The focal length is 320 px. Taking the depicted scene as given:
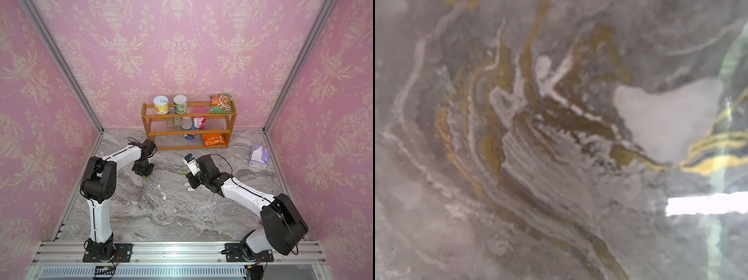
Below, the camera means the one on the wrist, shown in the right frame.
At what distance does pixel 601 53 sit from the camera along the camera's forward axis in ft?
0.21

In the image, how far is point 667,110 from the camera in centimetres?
7.0

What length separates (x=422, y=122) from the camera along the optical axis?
73 mm

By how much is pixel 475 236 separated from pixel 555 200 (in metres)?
0.03

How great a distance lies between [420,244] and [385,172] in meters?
0.02

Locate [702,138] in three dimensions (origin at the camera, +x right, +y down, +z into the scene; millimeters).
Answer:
(30, 0, 72)

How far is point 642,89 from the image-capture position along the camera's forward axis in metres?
0.07

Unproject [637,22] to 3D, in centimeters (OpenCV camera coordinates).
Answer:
(1.4, -2.1, 6.3)

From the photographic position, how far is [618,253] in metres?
0.09

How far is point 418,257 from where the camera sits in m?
0.09

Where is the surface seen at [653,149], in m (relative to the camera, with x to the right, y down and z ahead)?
(0.020, 0.002, 0.073)

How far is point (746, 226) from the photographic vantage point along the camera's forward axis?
80 mm

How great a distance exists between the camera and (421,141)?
7.5 cm

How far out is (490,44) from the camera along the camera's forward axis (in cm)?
6.6

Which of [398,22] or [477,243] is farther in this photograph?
[477,243]

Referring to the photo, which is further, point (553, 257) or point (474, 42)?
point (553, 257)

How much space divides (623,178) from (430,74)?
5.0 cm

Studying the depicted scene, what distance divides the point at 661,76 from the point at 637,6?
0.01 metres
